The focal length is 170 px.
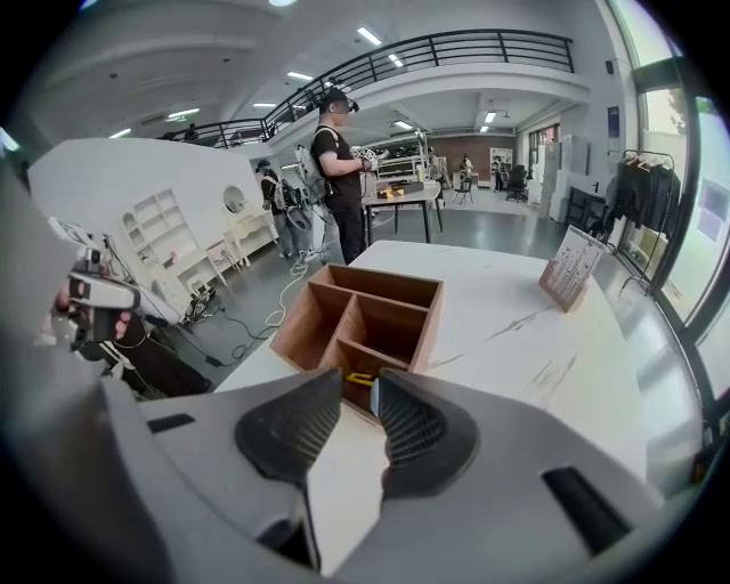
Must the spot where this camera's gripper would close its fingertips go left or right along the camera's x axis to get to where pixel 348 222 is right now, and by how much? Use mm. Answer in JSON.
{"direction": "left", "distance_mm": 117}

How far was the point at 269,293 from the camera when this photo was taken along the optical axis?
6.566ft

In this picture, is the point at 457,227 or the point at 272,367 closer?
the point at 272,367

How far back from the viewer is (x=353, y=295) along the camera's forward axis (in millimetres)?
219

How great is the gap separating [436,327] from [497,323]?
5.46 inches

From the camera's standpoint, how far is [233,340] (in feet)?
4.75

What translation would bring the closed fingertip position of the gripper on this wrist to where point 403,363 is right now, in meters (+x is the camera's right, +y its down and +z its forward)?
(0.045, 0.018, 0.049)

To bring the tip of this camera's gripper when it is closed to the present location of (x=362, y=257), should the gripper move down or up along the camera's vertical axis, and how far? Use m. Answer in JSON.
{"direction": "up", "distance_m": 0.156}

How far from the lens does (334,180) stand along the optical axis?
115.6cm

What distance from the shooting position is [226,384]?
0.26 m

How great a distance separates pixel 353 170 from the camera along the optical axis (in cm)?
109.6

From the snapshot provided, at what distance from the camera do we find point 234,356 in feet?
4.19

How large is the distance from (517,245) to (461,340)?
2.55 m

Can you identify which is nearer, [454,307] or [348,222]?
[454,307]

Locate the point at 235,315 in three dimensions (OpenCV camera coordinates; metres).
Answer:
(-1.534, 0.318, 1.788)

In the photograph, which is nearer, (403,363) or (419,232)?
(403,363)

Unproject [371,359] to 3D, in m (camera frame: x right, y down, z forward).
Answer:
(0.009, 0.078, 0.181)

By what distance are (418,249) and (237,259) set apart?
3645mm

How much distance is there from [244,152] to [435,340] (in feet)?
18.19

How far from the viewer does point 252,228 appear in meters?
3.16

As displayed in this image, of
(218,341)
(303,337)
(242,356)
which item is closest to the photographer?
(303,337)

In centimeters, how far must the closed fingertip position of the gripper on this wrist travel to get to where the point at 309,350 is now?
20.6

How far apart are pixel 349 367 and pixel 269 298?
6.647ft

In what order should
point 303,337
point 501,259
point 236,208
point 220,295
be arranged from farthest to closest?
point 236,208, point 220,295, point 501,259, point 303,337

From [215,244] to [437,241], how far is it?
3744 mm

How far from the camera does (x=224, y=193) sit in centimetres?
256.2

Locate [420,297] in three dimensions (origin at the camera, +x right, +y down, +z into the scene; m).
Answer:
(0.077, 0.011, 0.227)
